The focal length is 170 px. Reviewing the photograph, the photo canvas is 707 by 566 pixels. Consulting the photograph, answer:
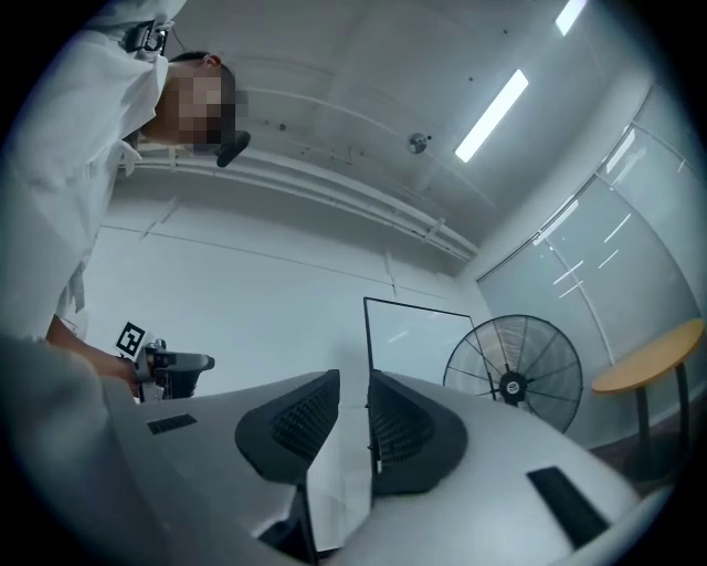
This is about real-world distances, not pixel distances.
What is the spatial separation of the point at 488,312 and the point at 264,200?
10.137 feet

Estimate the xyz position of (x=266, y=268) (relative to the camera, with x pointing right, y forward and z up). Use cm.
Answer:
(-69.8, 123.4, 13.6)

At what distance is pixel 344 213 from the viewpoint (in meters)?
2.130

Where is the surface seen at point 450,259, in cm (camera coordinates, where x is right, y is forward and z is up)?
(158.3, 256.1, 43.4)

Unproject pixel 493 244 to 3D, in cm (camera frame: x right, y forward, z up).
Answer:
(194.9, 194.1, 57.1)

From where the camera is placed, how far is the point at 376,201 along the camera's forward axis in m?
1.609

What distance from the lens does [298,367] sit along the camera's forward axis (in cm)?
95.6

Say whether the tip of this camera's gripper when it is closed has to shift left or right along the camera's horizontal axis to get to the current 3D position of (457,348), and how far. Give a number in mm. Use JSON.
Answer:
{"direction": "right", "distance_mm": 610}

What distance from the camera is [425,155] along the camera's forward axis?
1.917 metres

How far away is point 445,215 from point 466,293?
1252 mm

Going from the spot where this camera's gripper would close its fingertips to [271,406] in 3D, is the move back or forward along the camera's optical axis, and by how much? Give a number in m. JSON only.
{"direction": "back", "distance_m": 0.040}

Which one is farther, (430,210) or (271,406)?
(430,210)

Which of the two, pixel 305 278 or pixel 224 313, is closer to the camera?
pixel 224 313

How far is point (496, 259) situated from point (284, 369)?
2685mm

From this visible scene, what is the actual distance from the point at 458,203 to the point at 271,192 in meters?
2.815

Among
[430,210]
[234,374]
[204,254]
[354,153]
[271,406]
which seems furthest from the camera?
[430,210]

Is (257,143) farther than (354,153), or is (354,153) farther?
(354,153)

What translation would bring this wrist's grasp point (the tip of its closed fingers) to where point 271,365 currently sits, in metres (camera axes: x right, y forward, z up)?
(-0.498, 0.788, -0.430)

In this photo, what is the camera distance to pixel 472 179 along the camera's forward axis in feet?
7.143

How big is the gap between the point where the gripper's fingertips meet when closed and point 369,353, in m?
0.844

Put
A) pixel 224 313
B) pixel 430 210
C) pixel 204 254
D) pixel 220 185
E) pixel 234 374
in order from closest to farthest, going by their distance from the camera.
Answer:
pixel 234 374 → pixel 224 313 → pixel 204 254 → pixel 220 185 → pixel 430 210

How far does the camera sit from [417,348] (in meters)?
1.025

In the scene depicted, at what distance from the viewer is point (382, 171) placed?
2.173m

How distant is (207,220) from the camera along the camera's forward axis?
3.966 ft

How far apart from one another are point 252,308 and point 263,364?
374 mm

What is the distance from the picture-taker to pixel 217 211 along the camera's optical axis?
131.0cm

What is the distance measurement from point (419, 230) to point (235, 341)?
2019 mm
